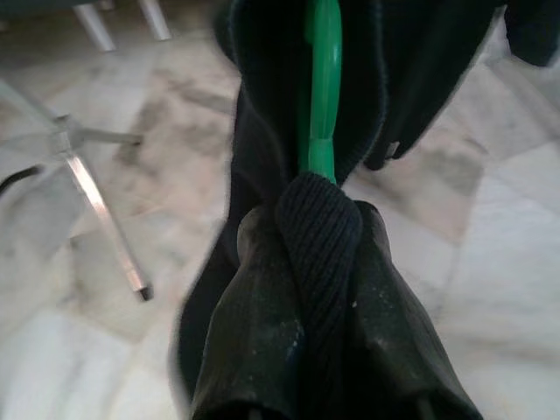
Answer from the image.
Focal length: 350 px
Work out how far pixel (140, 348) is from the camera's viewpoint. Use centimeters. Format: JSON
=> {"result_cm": 70}
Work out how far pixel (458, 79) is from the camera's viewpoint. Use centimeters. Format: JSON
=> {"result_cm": 51}
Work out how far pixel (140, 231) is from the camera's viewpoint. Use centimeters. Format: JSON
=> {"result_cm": 81}
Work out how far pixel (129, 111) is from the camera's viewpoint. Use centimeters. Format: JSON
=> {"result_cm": 97}
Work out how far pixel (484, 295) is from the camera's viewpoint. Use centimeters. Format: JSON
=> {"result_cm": 75}
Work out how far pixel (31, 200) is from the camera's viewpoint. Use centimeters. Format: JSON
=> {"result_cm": 87}
